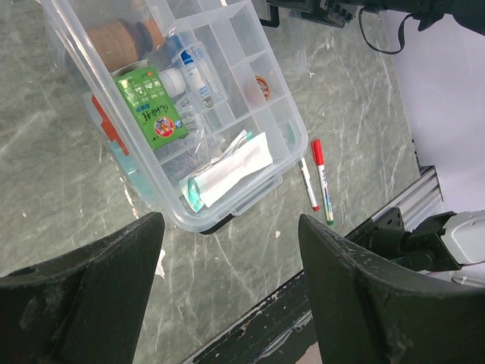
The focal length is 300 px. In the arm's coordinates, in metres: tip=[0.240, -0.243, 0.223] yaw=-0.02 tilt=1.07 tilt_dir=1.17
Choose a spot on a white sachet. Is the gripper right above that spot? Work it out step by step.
White sachet: pixel (231, 167)
Going straight down, the gripper lands at: (178, 217)
Gap right in the picture: about 0.047 m
Gap up in the picture: about 0.042 m
Picture right, in the arm's axes = (cos(yaw), sin(yaw)) = (cos(-0.02), sin(-0.02)) = (1.000, -0.020)
Picture up, in the arm's axes = (-sin(yaw), cos(yaw)) = (0.020, 1.000)
Move = gap right * picture right + gap up * picture up = 0.047 * (1.000, -0.020) + 0.042 * (0.020, 1.000) = (0.048, 0.041) m
New position = tip + move = (0.240, -0.243) + (0.048, 0.041) = (0.288, -0.202) m
Distance to move = sqrt(0.048^2 + 0.041^2) = 0.063 m
Lined up (within 0.02 m)? 0.063 >= 0.02, so no
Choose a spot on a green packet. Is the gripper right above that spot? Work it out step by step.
Green packet: pixel (151, 114)
Going straight down, the gripper lands at: (178, 217)
Gap right in the picture: about -0.024 m
Gap up in the picture: about 0.076 m
Picture right, in the arm's axes = (cos(yaw), sin(yaw)) = (cos(-0.02), sin(-0.02)) = (1.000, -0.020)
Picture up, in the arm's axes = (-sin(yaw), cos(yaw)) = (0.020, 1.000)
Move = gap right * picture right + gap up * picture up = -0.024 * (1.000, -0.020) + 0.076 * (0.020, 1.000) = (-0.022, 0.076) m
New position = tip + move = (0.240, -0.243) + (-0.022, 0.076) = (0.218, -0.167) m
Distance to move = sqrt((-0.022)^2 + 0.076^2) = 0.079 m
Lined up (within 0.02 m)? 0.079 >= 0.02, so no
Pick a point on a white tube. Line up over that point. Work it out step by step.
White tube: pixel (198, 70)
Going straight down, the gripper lands at: (178, 217)
Gap right in the picture: about 0.014 m
Gap up in the picture: about 0.119 m
Picture right, in the arm's axes = (cos(yaw), sin(yaw)) = (cos(-0.02), sin(-0.02)) = (1.000, -0.020)
Picture up, in the arm's axes = (-sin(yaw), cos(yaw)) = (0.020, 1.000)
Move = gap right * picture right + gap up * picture up = 0.014 * (1.000, -0.020) + 0.119 * (0.020, 1.000) = (0.016, 0.119) m
New position = tip + move = (0.240, -0.243) + (0.016, 0.119) = (0.256, -0.124) m
Distance to move = sqrt(0.016^2 + 0.119^2) = 0.120 m
Lined up before the move (within 0.02 m)? 0.120 >= 0.02, so no
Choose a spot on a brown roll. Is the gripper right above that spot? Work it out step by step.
Brown roll: pixel (117, 42)
Going straight down, the gripper lands at: (178, 217)
Gap right in the picture: about -0.035 m
Gap up in the picture: about 0.168 m
Picture right, in the arm's axes = (cos(yaw), sin(yaw)) = (cos(-0.02), sin(-0.02)) = (1.000, -0.020)
Picture up, in the arm's axes = (-sin(yaw), cos(yaw)) = (0.020, 1.000)
Move = gap right * picture right + gap up * picture up = -0.035 * (1.000, -0.020) + 0.168 * (0.020, 1.000) = (-0.032, 0.169) m
New position = tip + move = (0.240, -0.243) + (-0.032, 0.169) = (0.208, -0.074) m
Distance to move = sqrt((-0.032)^2 + 0.169^2) = 0.172 m
Lined up (within 0.02 m)? 0.172 >= 0.02, so no
